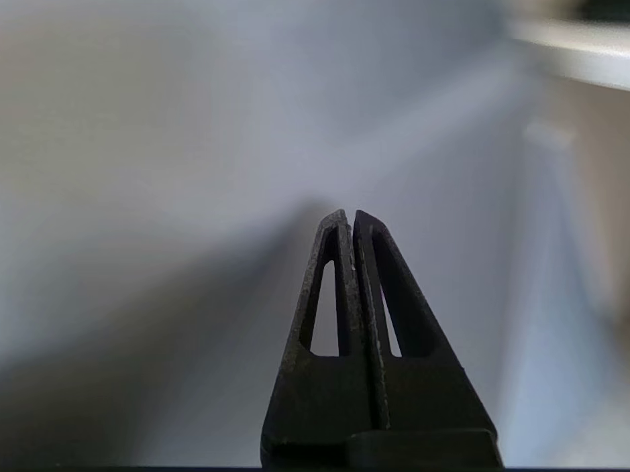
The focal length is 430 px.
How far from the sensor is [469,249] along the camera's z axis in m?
0.469

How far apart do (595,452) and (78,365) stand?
3.334 feet

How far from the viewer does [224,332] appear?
14.67 inches

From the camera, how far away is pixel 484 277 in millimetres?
503

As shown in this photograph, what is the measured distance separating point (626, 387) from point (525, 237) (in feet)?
2.239

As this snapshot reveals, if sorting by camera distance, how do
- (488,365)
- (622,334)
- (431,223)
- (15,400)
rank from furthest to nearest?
1. (622,334)
2. (488,365)
3. (431,223)
4. (15,400)

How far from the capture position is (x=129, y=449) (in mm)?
379

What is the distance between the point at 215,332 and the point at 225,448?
5.95 inches

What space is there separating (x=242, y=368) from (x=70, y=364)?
0.470 ft

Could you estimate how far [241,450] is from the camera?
45.0 cm

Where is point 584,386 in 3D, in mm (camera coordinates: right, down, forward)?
(502, 281, 802)

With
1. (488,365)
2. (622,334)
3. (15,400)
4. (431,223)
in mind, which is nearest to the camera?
(15,400)

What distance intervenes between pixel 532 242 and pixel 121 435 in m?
0.481

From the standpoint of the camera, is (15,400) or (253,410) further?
(253,410)

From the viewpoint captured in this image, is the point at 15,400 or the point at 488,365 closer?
the point at 15,400

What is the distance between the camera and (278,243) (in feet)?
1.165

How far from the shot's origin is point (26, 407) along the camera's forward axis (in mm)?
316

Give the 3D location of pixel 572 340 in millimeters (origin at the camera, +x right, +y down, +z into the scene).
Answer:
(413, 168, 691)

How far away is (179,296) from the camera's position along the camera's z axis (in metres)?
0.336

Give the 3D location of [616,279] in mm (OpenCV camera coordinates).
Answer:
(574, 82, 819)

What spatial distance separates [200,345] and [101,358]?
7.6 cm

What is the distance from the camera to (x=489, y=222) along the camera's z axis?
0.466 metres

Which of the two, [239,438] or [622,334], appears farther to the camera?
[622,334]
